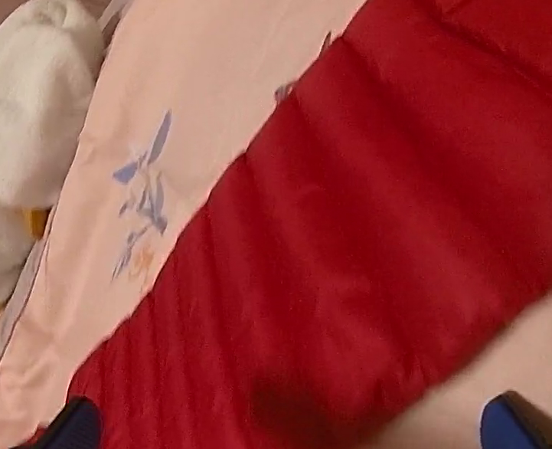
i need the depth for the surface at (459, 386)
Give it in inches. Estimated at 4.1 inches.
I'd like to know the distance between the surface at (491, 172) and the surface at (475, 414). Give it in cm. Around 5.8 centimetres.
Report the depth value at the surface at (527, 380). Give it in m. About 0.091 metres.
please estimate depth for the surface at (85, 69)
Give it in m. Maybe 0.556 metres.
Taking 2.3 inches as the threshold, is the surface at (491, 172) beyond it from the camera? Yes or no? Yes
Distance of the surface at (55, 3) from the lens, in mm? I'd say 570 millimetres.
